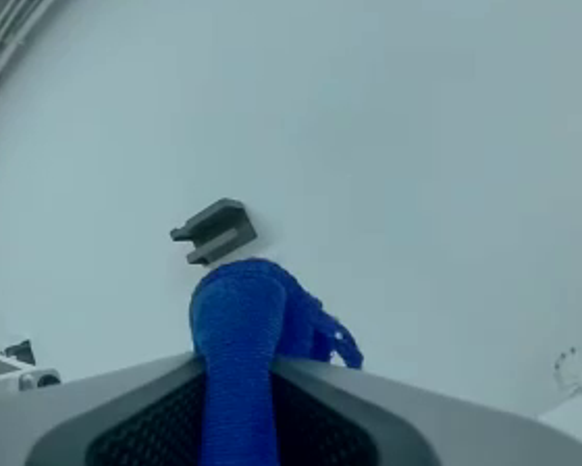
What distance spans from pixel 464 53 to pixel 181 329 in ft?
3.233

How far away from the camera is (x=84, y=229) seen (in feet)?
3.097

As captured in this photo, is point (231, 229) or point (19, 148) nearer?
point (231, 229)

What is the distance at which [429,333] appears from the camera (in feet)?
2.097

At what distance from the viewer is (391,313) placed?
2.171ft

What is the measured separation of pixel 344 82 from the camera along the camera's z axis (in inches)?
27.34

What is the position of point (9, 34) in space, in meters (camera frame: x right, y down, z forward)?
(-1.506, -1.071, 1.087)

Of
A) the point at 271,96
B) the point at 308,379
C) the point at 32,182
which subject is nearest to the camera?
the point at 308,379

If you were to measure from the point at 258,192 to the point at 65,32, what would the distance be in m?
1.308

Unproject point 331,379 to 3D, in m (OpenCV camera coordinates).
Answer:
(0.013, 0.043, 0.090)

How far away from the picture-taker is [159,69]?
2.844 ft

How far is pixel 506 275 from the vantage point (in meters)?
0.596

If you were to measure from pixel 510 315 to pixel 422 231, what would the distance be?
0.831 feet

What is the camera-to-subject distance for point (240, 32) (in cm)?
78.3

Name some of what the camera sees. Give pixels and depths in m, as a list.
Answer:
- cloth [235, 369]: 0.097 m

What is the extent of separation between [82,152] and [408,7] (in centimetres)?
114.2

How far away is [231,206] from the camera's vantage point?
70.2 cm

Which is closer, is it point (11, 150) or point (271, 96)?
point (271, 96)
